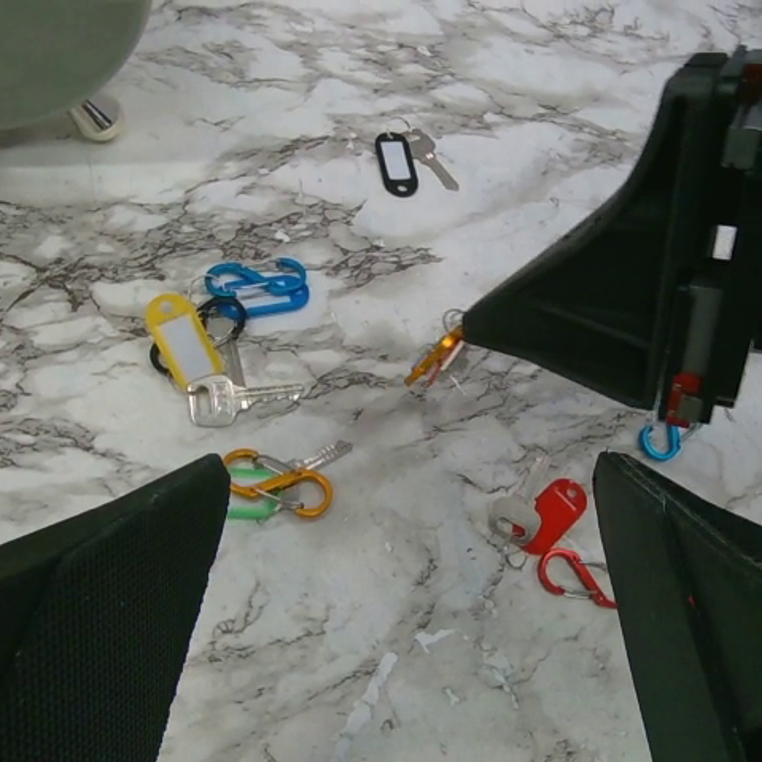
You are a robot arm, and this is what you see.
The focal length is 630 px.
Prompt: Determine if the end effector, advanced 2 centimeters along its pointing direction, would still be short of the red clip located at x=592, y=592. Reply YES or NO.
Response: YES

Prompt: How far away is the red tag located at x=560, y=505 from the hand's fingertips?
Response: 18.8 centimeters

Prompt: For alignment with the red clip located at x=592, y=592, is a rightward move of the end effector required? Reply YES or NO.
Response: YES

Prompt: distance gripper fingertips→the black tag located at x=398, y=174?
Response: 28.3 centimeters

Prompt: would 13 centimeters of forward travel leave the gripper short of the blue clip located at x=250, y=282
Reply YES or NO.
Response: YES

Prompt: In image terms, is the blue clip located at x=250, y=282 left of the end effector? Reply YES or NO.
Response: YES

